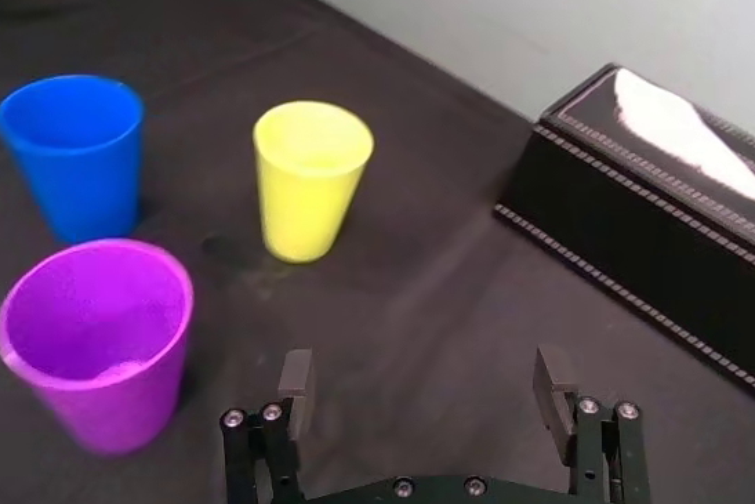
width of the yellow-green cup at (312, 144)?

5.5 centimeters

